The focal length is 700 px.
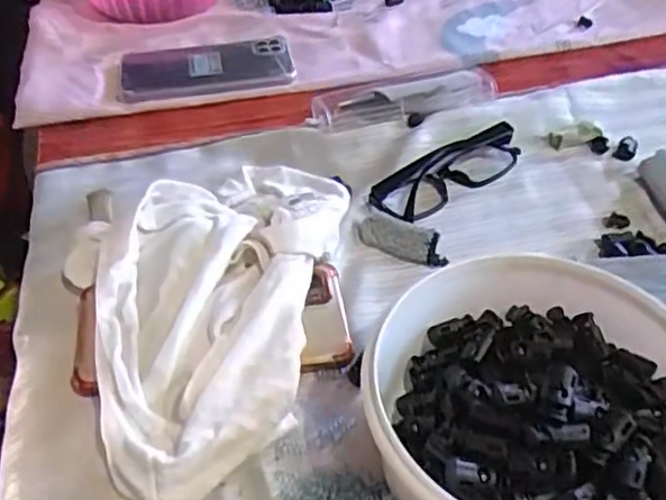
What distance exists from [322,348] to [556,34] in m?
0.50

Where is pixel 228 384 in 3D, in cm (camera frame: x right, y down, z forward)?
(-5.6, 7.2, 37.6)

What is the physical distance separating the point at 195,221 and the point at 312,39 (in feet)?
1.20

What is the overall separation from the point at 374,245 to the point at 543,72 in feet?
1.01

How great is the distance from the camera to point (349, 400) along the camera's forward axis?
0.41 meters

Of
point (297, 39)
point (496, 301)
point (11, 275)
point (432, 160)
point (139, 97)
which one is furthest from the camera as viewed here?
point (11, 275)

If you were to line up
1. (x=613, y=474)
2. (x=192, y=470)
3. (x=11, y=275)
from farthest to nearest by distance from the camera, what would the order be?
(x=11, y=275) > (x=192, y=470) > (x=613, y=474)

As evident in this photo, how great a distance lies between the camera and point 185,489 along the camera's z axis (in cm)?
35.3

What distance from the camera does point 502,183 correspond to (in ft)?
1.83

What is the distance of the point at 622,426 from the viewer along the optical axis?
1.035ft

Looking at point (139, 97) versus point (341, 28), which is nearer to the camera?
point (139, 97)

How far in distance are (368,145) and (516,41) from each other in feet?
0.79

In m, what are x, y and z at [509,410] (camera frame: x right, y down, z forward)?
(0.081, 0.074, 0.329)

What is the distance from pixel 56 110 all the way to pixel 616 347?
545 millimetres

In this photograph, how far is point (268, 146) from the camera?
611mm

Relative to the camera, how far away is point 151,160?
62.3 centimetres

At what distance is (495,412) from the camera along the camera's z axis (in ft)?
1.08

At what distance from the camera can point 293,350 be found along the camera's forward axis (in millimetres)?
394

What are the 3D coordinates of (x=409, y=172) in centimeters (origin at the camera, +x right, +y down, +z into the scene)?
(5.8, -5.9, 53.4)

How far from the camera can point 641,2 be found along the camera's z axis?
2.630 feet

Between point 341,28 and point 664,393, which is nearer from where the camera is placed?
point 664,393

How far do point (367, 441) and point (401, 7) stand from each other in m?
0.61

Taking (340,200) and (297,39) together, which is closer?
(340,200)
